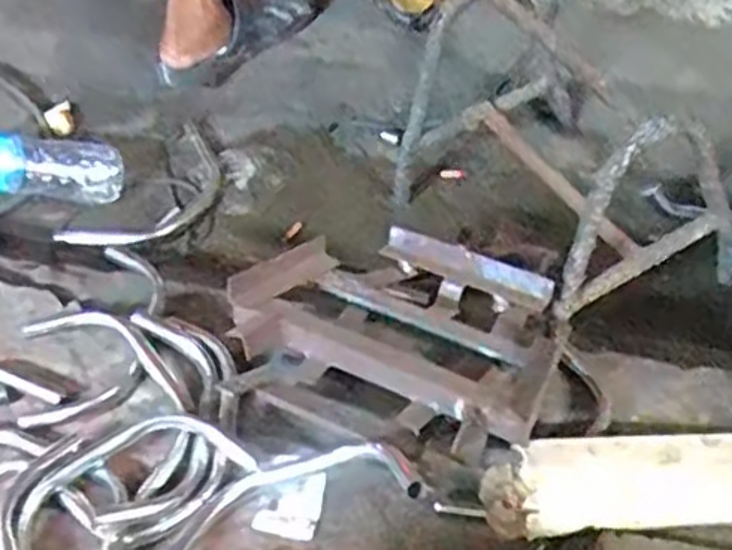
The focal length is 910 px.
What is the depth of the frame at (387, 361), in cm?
91.2
